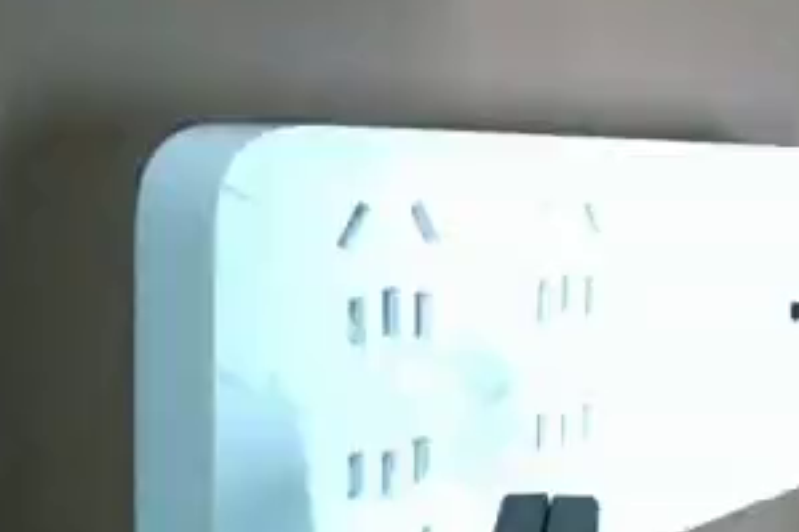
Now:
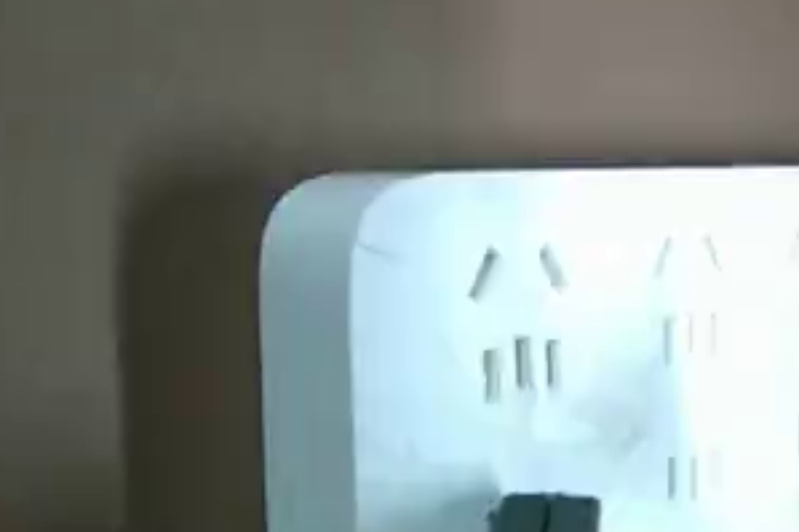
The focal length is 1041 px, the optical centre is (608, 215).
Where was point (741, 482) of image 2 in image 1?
[613, 442]
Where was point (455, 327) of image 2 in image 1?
[321, 274]
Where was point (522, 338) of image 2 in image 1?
[390, 289]
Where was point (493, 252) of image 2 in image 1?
[363, 205]
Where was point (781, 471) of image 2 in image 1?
[655, 434]
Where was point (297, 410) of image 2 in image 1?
[164, 349]
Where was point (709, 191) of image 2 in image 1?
[591, 159]
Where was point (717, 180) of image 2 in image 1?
[600, 150]
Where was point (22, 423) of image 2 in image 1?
out of view
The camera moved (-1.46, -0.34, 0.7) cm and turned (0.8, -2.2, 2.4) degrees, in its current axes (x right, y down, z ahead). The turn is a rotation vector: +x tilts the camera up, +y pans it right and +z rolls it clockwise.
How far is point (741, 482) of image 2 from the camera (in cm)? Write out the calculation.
Same point in image 1: (613, 442)
Lens distortion: small
With the camera's turn undone = (613, 442) rotated by (-0.8, 2.2, -2.4) degrees = (663, 456)
Disparity in x = 663 - 741 = -78 px
Pixels from centre = 663 - 608 = 55 px
Depth = (focal length · move right - pixels from centre · move ahead) / disparity = (1041 · (-1.46) - 55 · 0.7) / (-78) = (-1519.86 - 38.5) / (-78) = -1558.36 / (-78) = 20.0 cm
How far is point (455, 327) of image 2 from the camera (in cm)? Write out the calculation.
Same point in image 1: (321, 274)
Lens distortion: small
With the camera's turn undone = (321, 274) rotated by (-0.8, 2.2, -2.4) degrees = (366, 299)
Disparity in x = 366 - 455 = -89 px
Pixels from centre = 366 - 608 = -242 px
Depth = (focal length · move right - pixels from centre · move ahead) / disparity = (1041 · (-1.46) - (-242) · 0.7) / (-89) = (-1519.86 - (-169.4)) / (-89) = -1350.46 / (-89) = 15.2 cm
